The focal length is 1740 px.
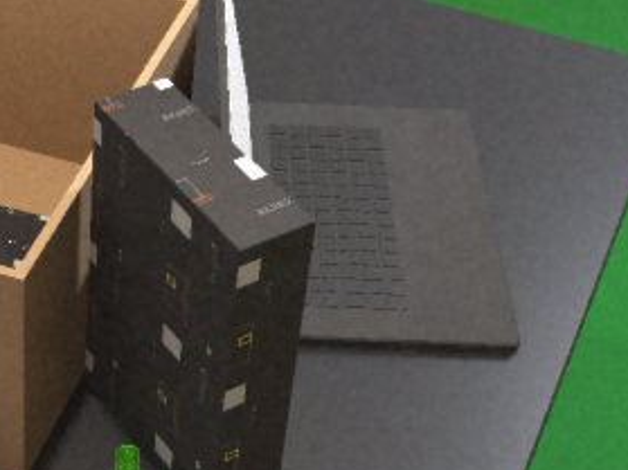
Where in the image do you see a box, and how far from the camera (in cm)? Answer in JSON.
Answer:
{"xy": [194, 300], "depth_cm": 125.5}

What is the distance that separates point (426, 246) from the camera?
1641 millimetres

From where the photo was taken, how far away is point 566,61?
1914mm

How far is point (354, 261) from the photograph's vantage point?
1.612 m

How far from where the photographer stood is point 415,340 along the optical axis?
5.067 feet

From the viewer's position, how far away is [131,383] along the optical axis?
1.397 m

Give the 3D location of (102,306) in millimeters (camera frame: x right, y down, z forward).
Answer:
(-169, 58, 1396)

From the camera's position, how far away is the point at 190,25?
1.536 meters

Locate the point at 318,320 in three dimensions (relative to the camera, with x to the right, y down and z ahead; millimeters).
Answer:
(4, 75, 1549)

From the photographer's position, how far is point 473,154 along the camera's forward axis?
175.4 centimetres

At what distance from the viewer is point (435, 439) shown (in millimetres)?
1474

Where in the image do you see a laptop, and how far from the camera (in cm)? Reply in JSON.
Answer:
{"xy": [377, 212], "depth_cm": 167.0}
